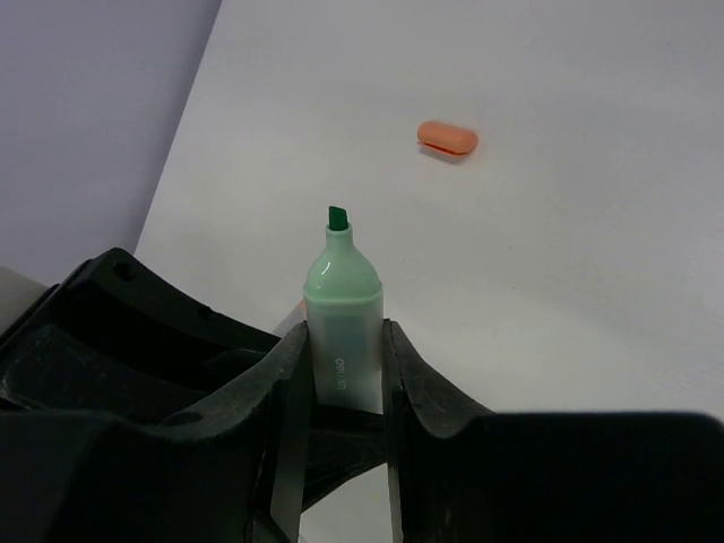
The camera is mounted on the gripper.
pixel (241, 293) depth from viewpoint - 462 millimeters
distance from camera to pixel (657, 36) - 255 millimeters
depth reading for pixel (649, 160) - 248 millimeters
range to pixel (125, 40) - 550 millimeters
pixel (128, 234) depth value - 651 millimeters
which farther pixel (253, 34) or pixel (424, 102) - pixel (253, 34)
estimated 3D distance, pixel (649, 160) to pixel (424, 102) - 169 millimeters
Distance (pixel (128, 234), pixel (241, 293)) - 299 millimeters
